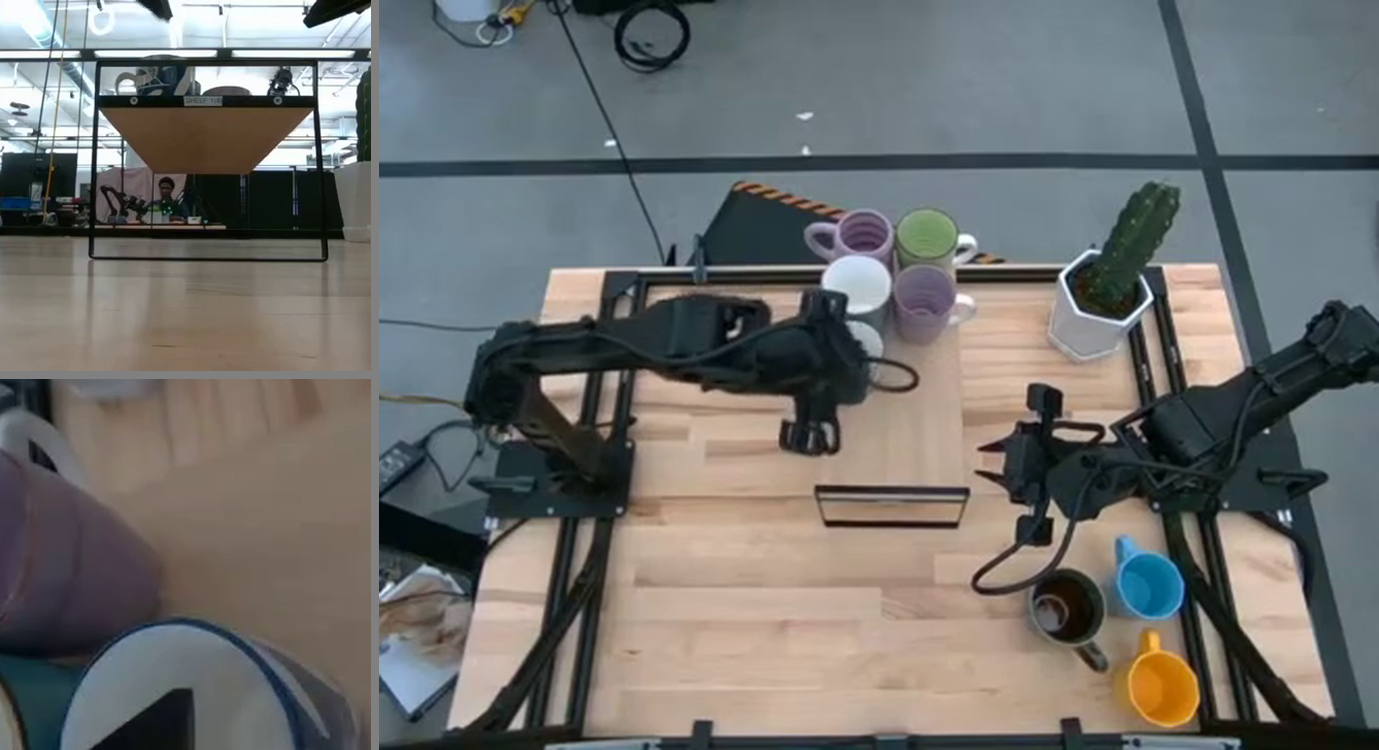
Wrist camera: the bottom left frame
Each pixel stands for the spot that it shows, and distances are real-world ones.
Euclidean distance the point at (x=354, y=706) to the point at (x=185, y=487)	14.3 cm.
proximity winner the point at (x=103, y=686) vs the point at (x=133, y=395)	The point at (x=103, y=686).
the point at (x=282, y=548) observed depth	27.4 cm.
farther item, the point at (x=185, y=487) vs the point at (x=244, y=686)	The point at (x=185, y=487).
